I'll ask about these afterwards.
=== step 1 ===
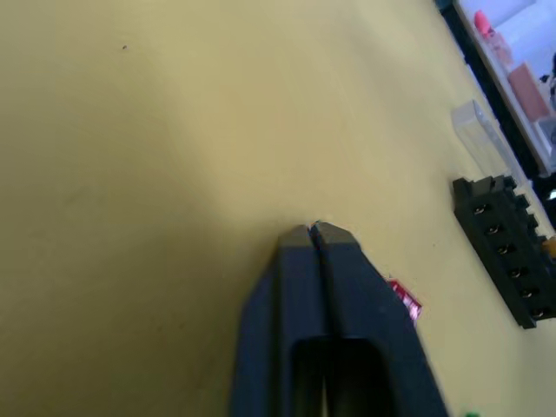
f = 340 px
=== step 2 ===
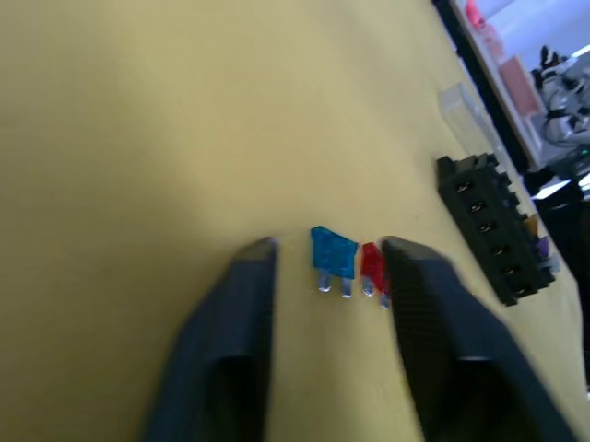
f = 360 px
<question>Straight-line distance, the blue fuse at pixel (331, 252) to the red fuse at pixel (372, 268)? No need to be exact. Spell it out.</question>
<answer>two centimetres</answer>
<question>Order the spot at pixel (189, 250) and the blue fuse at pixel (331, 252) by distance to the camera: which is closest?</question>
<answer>the spot at pixel (189, 250)</answer>
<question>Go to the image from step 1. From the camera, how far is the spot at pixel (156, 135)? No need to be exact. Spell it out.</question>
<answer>nine centimetres</answer>
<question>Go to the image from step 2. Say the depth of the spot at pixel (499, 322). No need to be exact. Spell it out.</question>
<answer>six centimetres</answer>
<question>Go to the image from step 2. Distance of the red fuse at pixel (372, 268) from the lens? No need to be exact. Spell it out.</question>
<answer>twelve centimetres</answer>
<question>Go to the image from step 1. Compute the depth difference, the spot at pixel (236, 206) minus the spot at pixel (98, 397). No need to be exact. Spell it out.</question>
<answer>three centimetres</answer>
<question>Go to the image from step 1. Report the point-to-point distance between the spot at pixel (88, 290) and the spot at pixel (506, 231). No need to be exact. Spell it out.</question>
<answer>twenty-one centimetres</answer>
